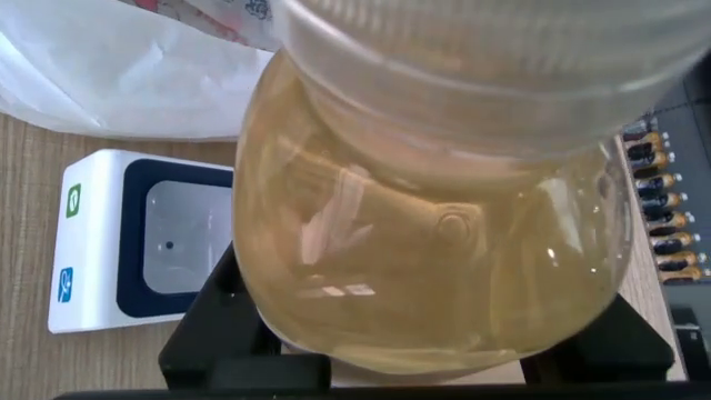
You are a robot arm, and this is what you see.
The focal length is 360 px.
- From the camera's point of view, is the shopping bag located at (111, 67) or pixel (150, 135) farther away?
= pixel (150, 135)
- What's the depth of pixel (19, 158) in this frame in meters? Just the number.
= 0.201
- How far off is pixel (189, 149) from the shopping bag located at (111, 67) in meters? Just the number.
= 0.089
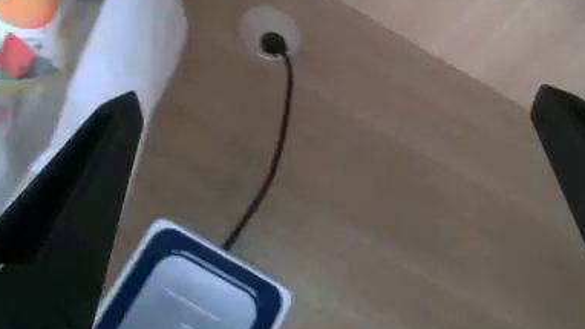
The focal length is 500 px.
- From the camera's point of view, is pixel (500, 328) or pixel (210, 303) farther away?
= pixel (500, 328)
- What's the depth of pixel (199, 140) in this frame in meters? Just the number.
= 0.397
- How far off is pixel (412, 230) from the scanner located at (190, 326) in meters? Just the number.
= 0.214
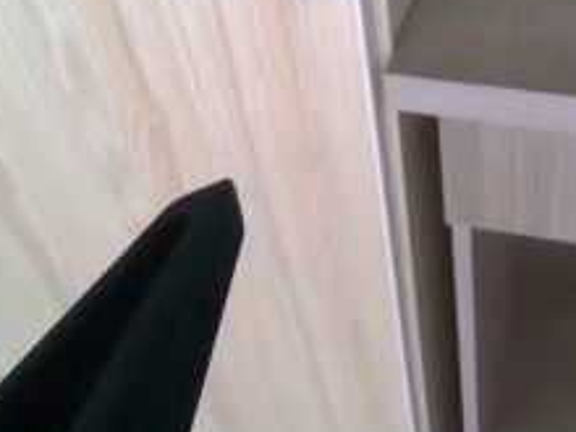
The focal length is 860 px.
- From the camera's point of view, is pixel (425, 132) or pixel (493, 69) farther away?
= pixel (425, 132)
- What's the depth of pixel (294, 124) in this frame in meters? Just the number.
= 0.550
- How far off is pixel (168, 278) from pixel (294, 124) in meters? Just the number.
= 0.441
